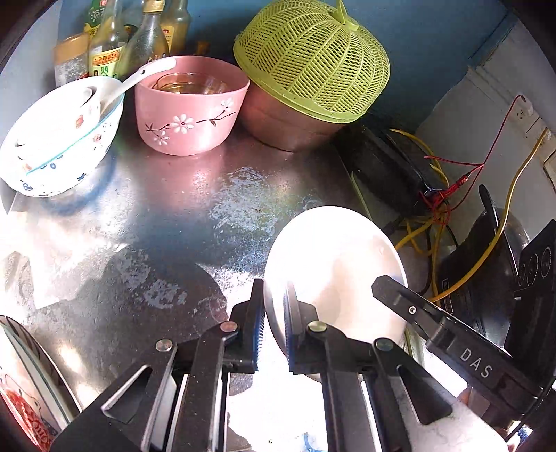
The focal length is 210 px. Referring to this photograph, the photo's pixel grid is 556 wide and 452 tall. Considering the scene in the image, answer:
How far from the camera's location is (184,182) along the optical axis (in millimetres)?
247

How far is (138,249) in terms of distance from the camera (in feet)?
0.616

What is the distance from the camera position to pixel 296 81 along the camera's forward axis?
21.0 centimetres

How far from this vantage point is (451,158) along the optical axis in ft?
1.556

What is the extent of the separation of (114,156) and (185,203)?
13.9cm

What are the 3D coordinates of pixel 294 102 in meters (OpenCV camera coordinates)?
(0.022, -0.164, 0.237)

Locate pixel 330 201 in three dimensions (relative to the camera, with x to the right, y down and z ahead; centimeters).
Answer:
(8.4, -4.8, 33.1)

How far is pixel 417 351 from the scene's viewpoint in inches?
9.63

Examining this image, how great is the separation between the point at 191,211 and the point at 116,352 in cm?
17.6

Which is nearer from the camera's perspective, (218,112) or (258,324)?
(258,324)

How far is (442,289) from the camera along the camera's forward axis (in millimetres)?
298

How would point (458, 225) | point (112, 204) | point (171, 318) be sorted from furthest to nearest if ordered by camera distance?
1. point (458, 225)
2. point (112, 204)
3. point (171, 318)

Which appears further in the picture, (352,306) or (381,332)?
(352,306)

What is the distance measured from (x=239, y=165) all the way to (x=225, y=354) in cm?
26.9

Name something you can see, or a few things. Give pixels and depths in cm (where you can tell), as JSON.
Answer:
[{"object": "stacked white patterned bowls", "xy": [59, 139]}, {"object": "round white ceramic plate", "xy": [334, 264], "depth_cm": 15.0}]

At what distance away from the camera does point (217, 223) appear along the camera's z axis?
0.238m

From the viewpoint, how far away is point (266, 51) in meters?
0.189

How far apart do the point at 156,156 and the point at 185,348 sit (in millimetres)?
268
